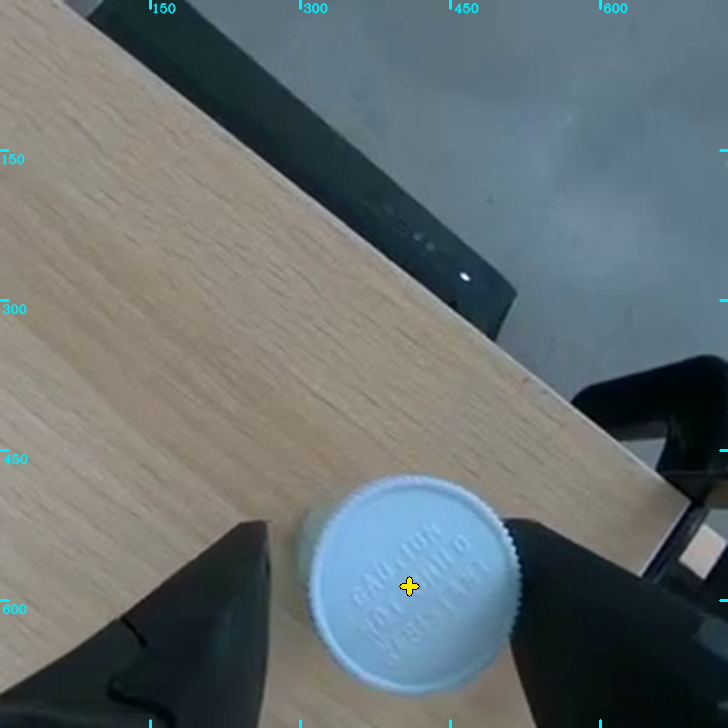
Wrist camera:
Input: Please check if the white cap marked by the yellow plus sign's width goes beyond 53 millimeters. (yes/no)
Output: no
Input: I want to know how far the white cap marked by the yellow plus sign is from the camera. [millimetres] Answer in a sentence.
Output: It's about 87 millimeters away.
